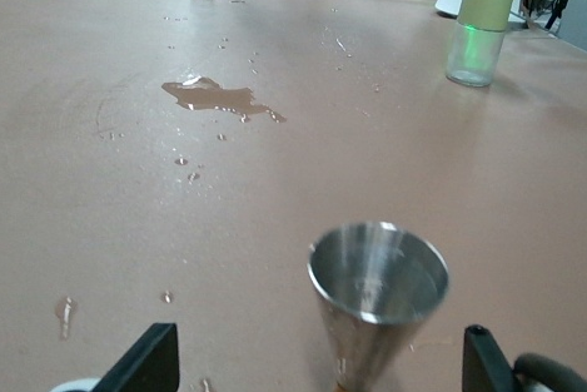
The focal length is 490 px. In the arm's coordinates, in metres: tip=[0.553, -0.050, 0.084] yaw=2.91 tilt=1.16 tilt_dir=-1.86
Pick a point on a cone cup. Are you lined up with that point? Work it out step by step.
Cone cup: pixel (377, 294)
Going straight down, the gripper lands at: (321, 351)
Gap right in the image ≈ 0.020 m
Gap up in the image ≈ 0.021 m
Image right, in the arm's axes = (cos(yaw), sin(yaw)) = (cos(2.91), sin(2.91)) = (-0.973, 0.230)
Image up, in the arm's axes = (-sin(yaw), cos(yaw)) = (-0.230, -0.973)
Move = gap right * image right + gap up * image up = 0.020 * (-0.973, 0.230) + 0.021 * (-0.230, -0.973) = (-0.024, -0.016) m
Goal = tip + move = (0.553, -0.050) + (-0.024, -0.016) = (0.529, -0.066) m
Length of the move = sqrt((-0.024)^2 + (-0.016)^2) = 0.029 m
Lined up (within 0.02 m)? 0.029 >= 0.02, so no
